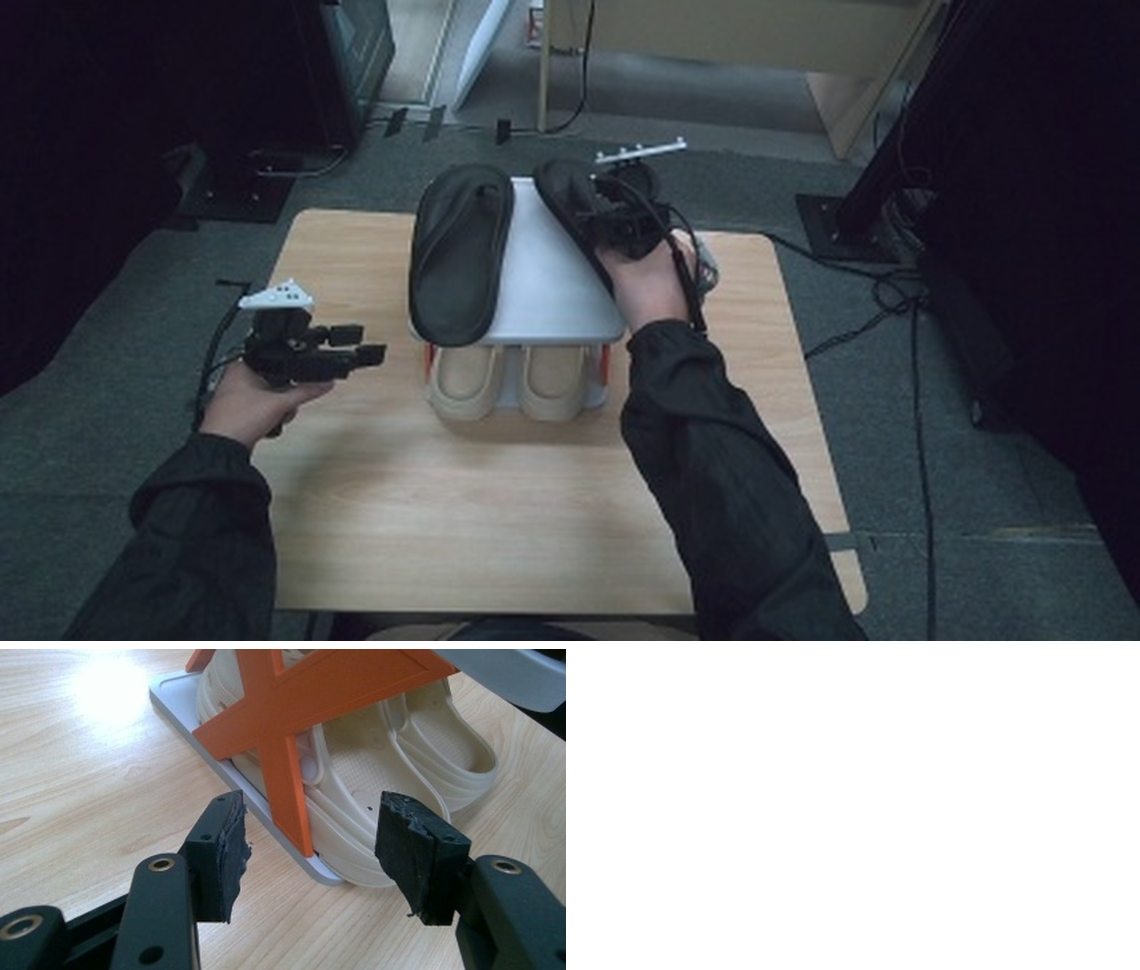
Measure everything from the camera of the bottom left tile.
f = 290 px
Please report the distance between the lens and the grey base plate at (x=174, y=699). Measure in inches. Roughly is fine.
The grey base plate at (x=174, y=699) sits about 11 inches away.
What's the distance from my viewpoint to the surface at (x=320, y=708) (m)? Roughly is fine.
Roughly 0.14 metres from the viewpoint.
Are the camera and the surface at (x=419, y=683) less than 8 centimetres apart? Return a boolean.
False
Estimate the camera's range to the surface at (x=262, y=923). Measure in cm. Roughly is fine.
Its depth is about 19 centimetres.
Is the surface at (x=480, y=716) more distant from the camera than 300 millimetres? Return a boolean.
True
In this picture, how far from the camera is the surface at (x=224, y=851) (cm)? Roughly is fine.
Depth: 8 centimetres.
